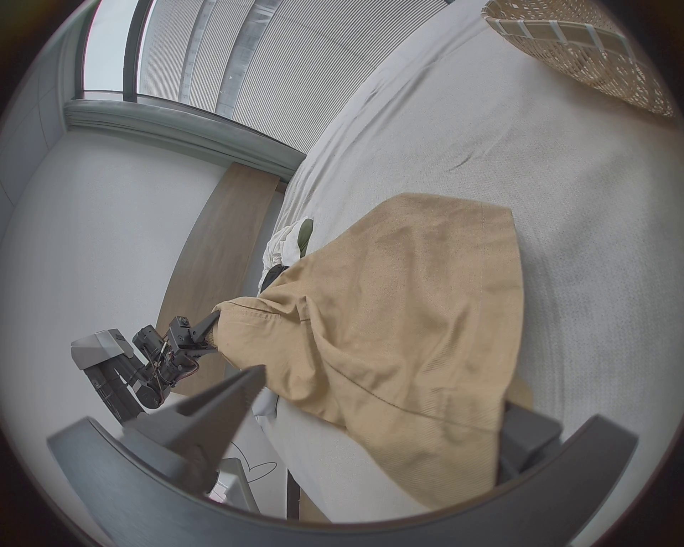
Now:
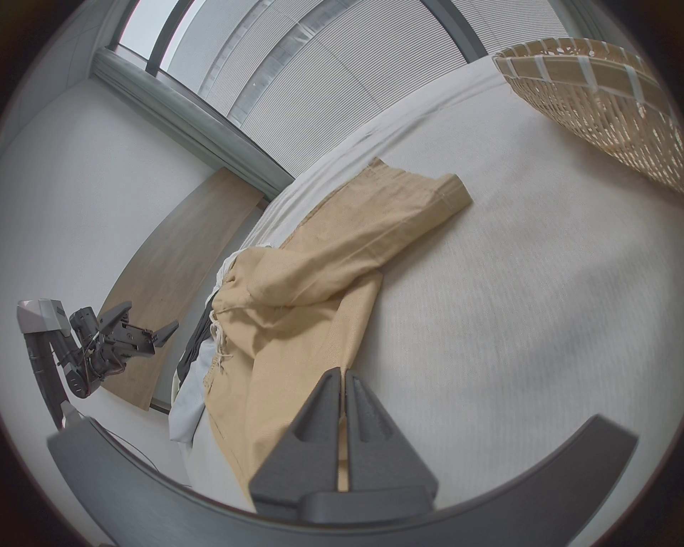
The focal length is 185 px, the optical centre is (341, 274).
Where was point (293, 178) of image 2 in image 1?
[304, 154]
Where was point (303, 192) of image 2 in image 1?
[325, 163]
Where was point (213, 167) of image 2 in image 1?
[224, 166]
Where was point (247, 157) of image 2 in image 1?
[254, 146]
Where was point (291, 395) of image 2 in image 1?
[389, 312]
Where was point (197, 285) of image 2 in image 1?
[242, 276]
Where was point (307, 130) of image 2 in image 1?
[306, 104]
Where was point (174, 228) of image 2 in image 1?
[206, 231]
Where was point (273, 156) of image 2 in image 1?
[278, 138]
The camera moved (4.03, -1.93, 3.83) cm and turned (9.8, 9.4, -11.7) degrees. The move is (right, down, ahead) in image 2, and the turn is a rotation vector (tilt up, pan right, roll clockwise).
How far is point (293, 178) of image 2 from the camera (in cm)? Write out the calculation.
Match in image 1: (304, 154)
Lens distortion: too large to triangulate
Depth ≈ 118.6 cm
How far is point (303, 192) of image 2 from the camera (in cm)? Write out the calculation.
Match in image 1: (325, 163)
Lens distortion: too large to triangulate
Depth ≈ 54.8 cm
